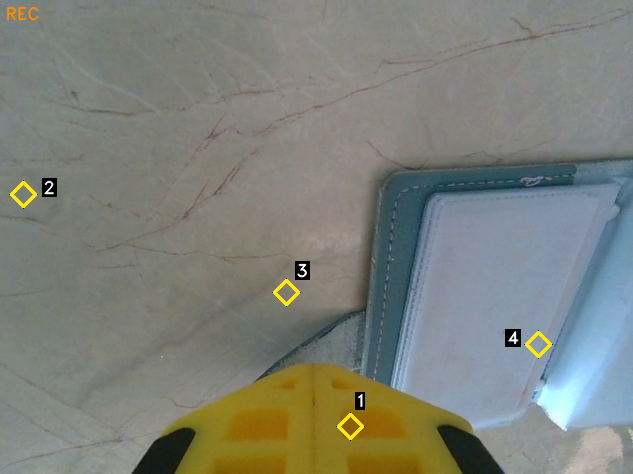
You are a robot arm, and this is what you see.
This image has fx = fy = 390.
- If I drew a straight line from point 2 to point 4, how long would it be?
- 148 millimeters
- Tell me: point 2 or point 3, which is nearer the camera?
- Point 2
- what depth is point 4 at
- 128 millimeters
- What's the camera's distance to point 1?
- 72 millimeters
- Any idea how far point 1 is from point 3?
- 38 millimeters
